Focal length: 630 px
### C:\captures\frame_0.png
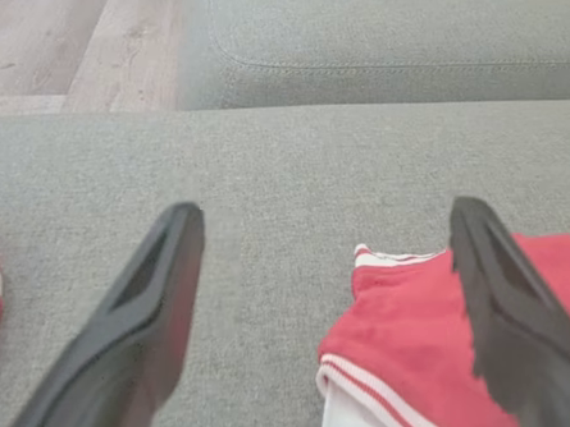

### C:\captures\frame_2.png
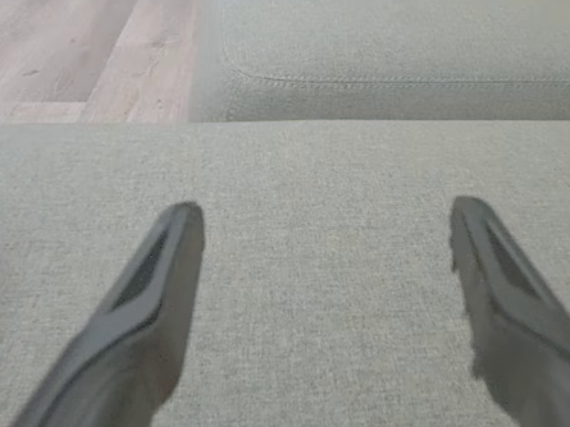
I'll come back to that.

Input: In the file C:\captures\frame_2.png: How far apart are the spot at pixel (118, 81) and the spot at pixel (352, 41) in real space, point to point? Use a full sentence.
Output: The spot at pixel (352, 41) lies at a distance from the spot at pixel (118, 81) of about 86.2 cm.
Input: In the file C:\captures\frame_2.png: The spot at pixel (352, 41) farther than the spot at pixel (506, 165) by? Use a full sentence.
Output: The depth of the spot at pixel (352, 41) exceeds that of the spot at pixel (506, 165) by 24.0 cm.
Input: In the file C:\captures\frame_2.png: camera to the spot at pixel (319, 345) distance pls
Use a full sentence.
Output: From the lens, the spot at pixel (319, 345) is about 25.9 cm away.
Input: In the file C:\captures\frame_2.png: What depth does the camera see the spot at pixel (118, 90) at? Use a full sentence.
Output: The spot at pixel (118, 90) appears at a camera distance of 131.6 cm.
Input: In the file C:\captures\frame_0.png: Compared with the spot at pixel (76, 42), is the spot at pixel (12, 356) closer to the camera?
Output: Yes
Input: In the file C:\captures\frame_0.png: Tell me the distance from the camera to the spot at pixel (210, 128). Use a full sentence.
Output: From where the picture was taken, the spot at pixel (210, 128) is about 42.6 cm away.
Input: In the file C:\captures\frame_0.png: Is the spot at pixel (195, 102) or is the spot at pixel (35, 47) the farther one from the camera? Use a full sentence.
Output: Of the two, the spot at pixel (195, 102) and the spot at pixel (35, 47), the farther is the spot at pixel (35, 47).
